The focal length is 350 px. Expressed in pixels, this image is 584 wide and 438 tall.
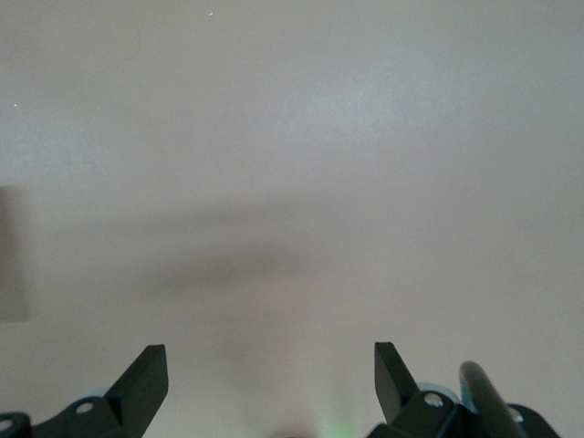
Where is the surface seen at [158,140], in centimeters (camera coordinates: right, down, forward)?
(-23.0, -13.6, 59.5)

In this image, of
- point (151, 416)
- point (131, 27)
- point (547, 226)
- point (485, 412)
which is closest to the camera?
point (485, 412)

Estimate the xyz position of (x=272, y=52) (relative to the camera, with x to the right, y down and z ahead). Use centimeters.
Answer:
(-3.5, -26.9, 56.3)

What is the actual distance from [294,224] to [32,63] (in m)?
0.508

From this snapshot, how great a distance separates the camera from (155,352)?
0.470ft

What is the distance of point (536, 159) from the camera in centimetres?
58.3

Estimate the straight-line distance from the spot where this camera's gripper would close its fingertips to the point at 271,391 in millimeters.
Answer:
585

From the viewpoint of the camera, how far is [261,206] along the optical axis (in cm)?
61.2

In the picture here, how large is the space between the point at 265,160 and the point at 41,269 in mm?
462

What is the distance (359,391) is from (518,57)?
0.643m

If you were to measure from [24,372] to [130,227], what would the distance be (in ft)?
1.244

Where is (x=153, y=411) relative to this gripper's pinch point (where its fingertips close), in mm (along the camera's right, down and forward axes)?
(-44, 14, -29)

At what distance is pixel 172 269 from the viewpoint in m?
0.638

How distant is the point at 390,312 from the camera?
2.109ft

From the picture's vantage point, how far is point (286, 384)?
26.65 inches

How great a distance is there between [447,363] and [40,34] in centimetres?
90.7

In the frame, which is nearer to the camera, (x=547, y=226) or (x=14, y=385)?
(x=547, y=226)

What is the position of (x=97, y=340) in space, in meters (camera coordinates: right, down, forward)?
(-0.378, 0.231, 0.671)

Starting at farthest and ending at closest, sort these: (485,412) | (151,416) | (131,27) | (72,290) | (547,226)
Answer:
(72,290)
(547,226)
(131,27)
(151,416)
(485,412)

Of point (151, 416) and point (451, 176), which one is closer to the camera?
point (151, 416)

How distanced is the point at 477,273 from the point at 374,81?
1.240 ft

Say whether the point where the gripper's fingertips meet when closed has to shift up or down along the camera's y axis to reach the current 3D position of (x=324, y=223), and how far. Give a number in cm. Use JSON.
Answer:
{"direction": "up", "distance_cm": 5.5}

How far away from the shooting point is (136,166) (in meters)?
0.604

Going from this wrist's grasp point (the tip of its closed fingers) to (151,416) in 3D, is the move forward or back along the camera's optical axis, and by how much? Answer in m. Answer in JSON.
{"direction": "back", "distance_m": 0.030}

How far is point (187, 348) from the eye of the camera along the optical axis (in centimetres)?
66.8

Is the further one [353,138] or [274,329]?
[274,329]

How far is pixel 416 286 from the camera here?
2.072 feet
